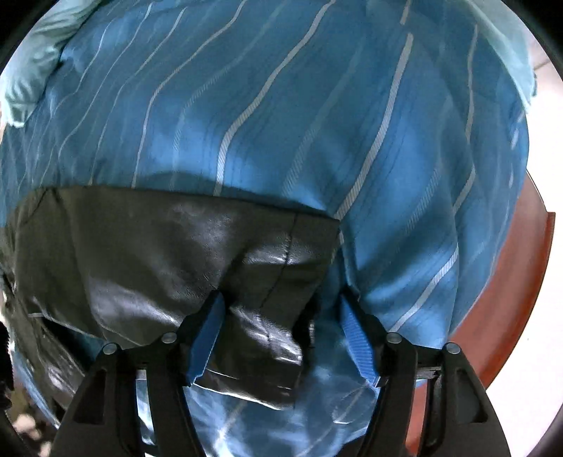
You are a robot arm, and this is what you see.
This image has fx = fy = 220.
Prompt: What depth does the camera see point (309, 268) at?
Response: 103 mm

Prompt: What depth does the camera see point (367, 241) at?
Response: 104 mm

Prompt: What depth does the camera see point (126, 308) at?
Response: 111 mm

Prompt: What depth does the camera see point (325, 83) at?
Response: 103 mm

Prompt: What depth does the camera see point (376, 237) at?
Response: 103 mm

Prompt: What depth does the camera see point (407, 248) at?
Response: 101 mm

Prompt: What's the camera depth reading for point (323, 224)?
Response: 102 mm

